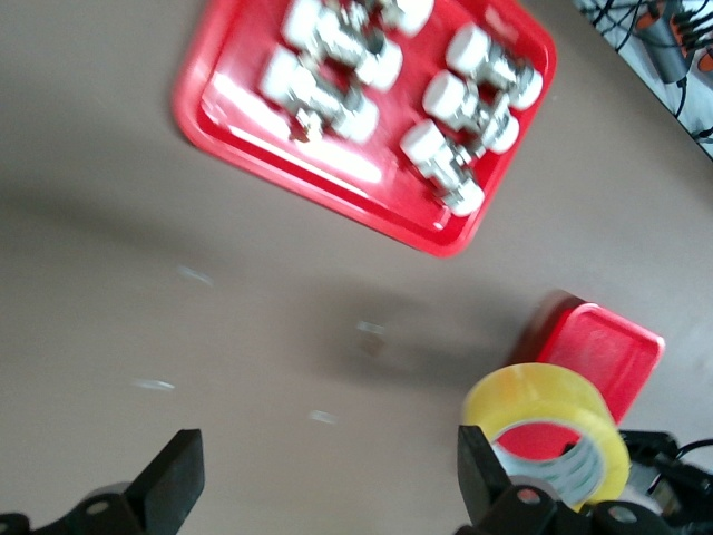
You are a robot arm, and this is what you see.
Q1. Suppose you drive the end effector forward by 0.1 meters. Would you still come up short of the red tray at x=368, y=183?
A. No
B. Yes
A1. B

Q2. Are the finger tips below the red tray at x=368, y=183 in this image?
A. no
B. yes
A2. B

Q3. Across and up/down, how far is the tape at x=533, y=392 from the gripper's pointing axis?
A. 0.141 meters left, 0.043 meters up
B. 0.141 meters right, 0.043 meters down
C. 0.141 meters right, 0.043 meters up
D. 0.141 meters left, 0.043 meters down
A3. B

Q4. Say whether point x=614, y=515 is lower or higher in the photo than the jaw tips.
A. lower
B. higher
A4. A

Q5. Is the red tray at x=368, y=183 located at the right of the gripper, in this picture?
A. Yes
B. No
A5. A

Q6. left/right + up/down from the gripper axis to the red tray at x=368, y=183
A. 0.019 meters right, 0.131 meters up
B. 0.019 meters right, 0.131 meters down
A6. A

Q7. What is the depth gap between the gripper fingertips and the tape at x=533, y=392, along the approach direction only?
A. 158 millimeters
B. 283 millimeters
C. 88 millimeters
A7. A

